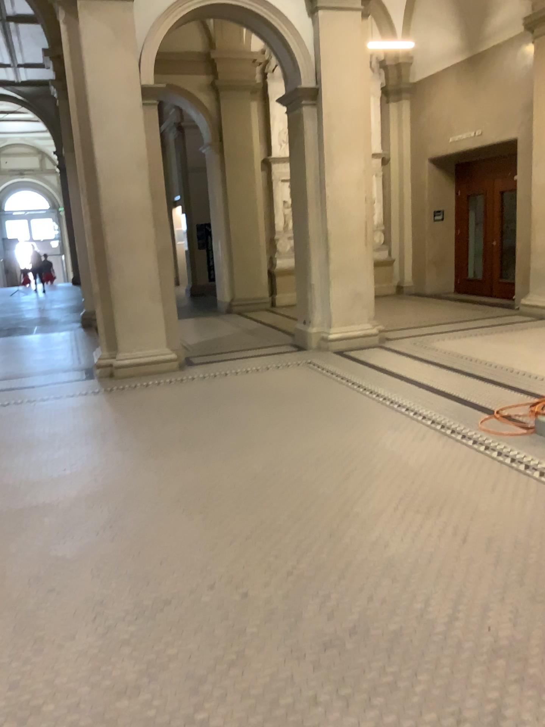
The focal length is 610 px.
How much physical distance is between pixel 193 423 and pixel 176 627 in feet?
8.70

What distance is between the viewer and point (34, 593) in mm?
2682

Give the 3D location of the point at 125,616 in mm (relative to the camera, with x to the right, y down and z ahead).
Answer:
(-600, 1068, 2484)

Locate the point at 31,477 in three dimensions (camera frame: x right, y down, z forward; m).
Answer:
(-1.59, 0.81, 4.02)

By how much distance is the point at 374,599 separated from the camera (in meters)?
2.51

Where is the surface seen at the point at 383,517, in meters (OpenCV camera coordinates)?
(0.60, 0.86, 3.23)

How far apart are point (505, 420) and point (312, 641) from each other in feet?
9.37

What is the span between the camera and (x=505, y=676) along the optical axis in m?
2.06

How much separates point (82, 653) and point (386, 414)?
10.4ft

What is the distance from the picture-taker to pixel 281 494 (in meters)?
3.58

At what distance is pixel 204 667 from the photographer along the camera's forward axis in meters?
2.17

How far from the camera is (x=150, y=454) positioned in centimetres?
433

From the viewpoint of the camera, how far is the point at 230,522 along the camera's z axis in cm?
326

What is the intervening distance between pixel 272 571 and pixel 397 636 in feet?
2.25

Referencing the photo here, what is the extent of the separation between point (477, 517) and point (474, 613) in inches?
33.3

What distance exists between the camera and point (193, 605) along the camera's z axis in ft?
8.34

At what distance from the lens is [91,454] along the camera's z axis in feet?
14.4
